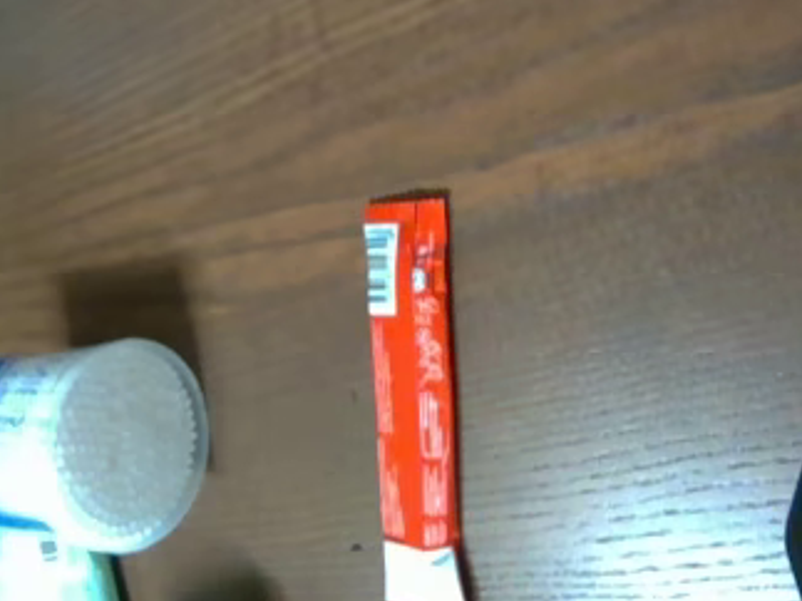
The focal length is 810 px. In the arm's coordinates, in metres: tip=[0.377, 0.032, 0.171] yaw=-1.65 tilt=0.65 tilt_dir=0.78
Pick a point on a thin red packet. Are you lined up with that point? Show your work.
Thin red packet: pixel (405, 222)
Spot straight below the gripper: (657, 341)
Offset right in the picture ≈ -0.085 m
Offset up in the picture ≈ 0.036 m
Picture right, in the arm's axes = (cos(yaw), sin(yaw)) = (cos(-1.65), sin(-1.65)) = (-0.079, -0.997)
Picture up, in the arm's axes = (-sin(yaw), cos(yaw)) = (0.997, -0.079)
Move = offset right * picture right + offset up * picture up = -0.085 * (-0.079, -0.997) + 0.036 * (0.997, -0.079) = (0.043, 0.082) m
New position = tip + move = (0.377, 0.032) + (0.043, 0.082) = (0.420, 0.114) m
Distance to move = sqrt(0.043^2 + 0.082^2) = 0.093 m
Lined up (within 0.02 m)? 0.093 >= 0.02, so no
